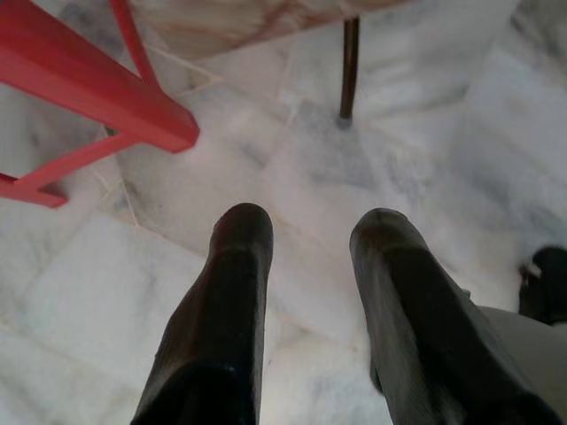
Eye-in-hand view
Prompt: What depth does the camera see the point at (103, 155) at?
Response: 56.3 centimeters

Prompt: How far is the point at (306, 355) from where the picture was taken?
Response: 62.6 centimeters

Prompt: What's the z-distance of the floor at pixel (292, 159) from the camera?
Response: 64.0 centimeters

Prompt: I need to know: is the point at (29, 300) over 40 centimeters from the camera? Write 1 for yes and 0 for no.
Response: 1

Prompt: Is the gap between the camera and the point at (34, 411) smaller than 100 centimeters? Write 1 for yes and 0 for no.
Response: 1

